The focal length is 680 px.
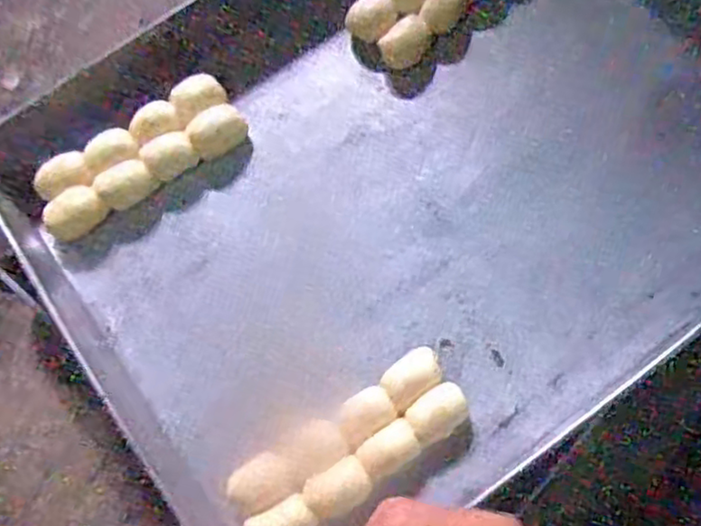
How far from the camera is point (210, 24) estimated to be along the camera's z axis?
0.546m

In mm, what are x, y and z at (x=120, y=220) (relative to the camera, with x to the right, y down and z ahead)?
(-165, -30, 530)

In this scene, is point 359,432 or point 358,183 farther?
point 358,183

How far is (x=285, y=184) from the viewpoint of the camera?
0.534 meters

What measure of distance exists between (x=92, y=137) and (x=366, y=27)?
0.219 meters

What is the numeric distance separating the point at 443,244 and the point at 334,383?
0.129m

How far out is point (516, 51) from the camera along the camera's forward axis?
21.13 inches

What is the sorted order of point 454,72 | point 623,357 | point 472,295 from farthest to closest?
point 454,72
point 472,295
point 623,357

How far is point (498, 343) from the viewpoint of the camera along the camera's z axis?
1.556 ft

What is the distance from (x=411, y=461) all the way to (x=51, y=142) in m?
0.344

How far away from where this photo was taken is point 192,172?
537 mm

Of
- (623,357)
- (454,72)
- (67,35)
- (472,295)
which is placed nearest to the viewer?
(623,357)

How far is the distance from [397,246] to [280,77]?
0.550 ft

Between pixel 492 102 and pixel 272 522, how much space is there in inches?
13.62

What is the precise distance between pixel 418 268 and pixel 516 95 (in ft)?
0.527

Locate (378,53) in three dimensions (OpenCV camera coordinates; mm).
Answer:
(24, -161, 542)

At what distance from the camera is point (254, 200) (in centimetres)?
53.4

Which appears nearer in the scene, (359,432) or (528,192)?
(359,432)

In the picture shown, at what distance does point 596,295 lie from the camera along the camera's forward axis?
1.538 ft

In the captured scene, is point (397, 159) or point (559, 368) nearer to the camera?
point (559, 368)

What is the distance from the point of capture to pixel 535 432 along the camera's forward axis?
0.442m

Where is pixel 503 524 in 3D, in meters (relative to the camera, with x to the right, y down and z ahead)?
(0.070, 0.120, 0.299)

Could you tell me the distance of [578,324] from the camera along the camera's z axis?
0.465m
